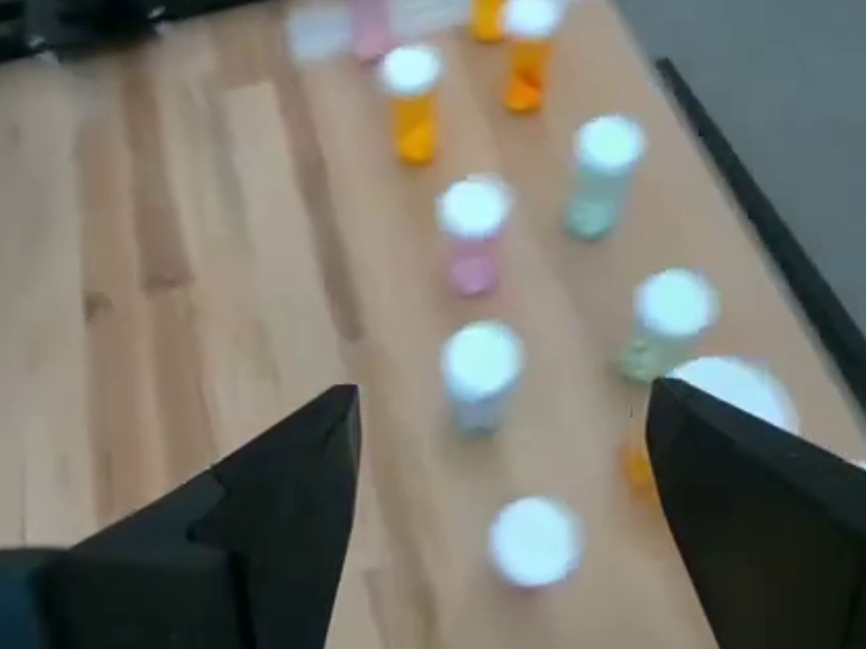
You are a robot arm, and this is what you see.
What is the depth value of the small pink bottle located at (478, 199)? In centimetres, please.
~27.7 cm.
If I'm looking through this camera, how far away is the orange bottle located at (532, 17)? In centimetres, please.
~32.7 cm.
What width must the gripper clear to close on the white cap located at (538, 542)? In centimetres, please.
~2.9 cm.
